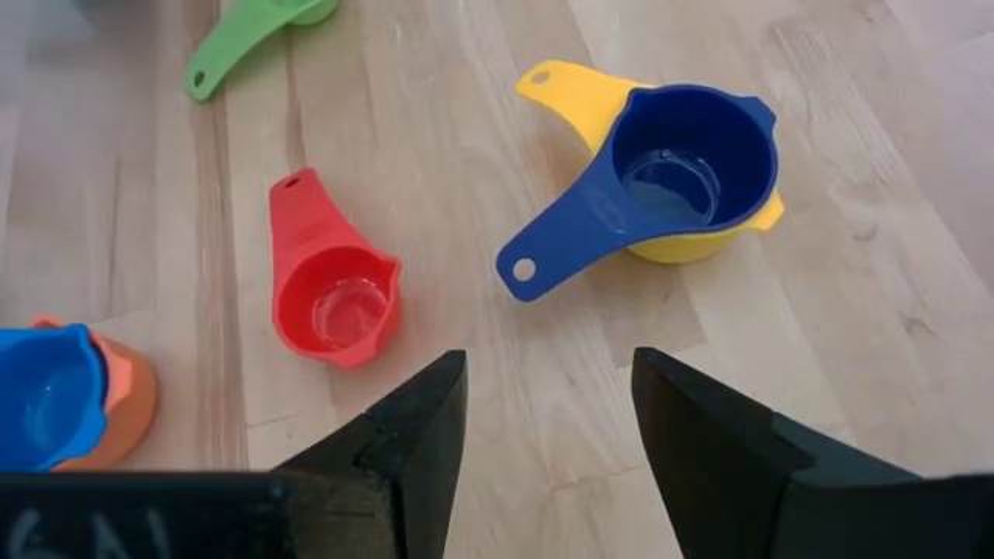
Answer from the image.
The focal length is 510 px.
Q1. In the tool frame, what's the up-or-down component of the offset to the dark blue cup near <668, 171> from the tool axis?
A1. 0.7 inches up.

Q2. How far into the scene is the dark blue cup near <668, 171>, counting from the camera?
A2. 10.3 inches.

Q3. In which direction and by how much should the end effector translate sideways to align with the dark blue cup near <668, 171>?
A3. 3.0 inches to the right.

